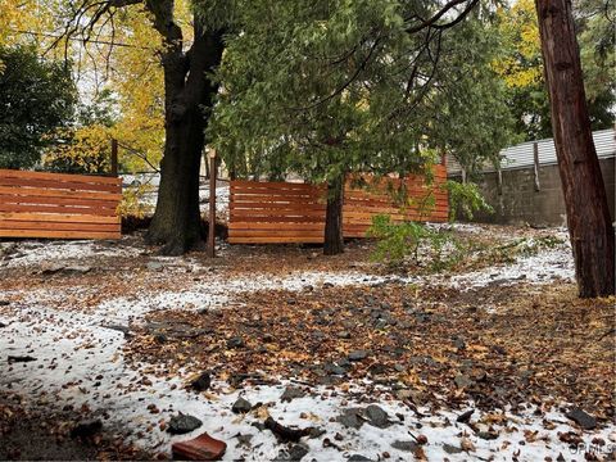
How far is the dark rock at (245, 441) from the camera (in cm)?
235.4
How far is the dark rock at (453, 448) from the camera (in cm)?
228.1
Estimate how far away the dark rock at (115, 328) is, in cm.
425.2
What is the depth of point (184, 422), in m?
2.492
